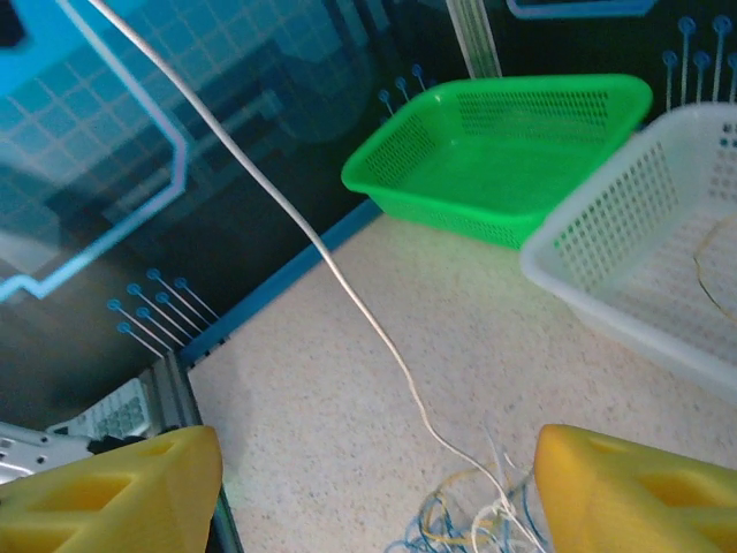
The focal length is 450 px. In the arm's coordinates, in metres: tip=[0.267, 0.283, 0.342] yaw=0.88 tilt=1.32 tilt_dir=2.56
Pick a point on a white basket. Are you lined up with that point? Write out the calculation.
White basket: pixel (613, 252)
Where the gripper would land if it went straight down: below the image
Error right in the image ≈ 0.144 m
Error up in the image ≈ 0.312 m
Image right, in the arm's axes = (cos(yaw), sin(yaw)) = (cos(0.88), sin(0.88)) = (0.637, 0.771)
Image up, in the arm's axes = (-sin(yaw), cos(yaw)) = (-0.771, 0.637)
Move = error right × image right + error up × image up = 0.144 × (0.637, 0.771) + 0.312 × (-0.771, 0.637) = (-0.149, 0.310) m
New position = tip + move = (0.267, 0.283) + (-0.149, 0.310) = (0.118, 0.593) m
Length of the move = √((-0.149)² + 0.310²) = 0.344 m
Lined up (within 0.02 m)? 0.344 ≥ 0.02, so no
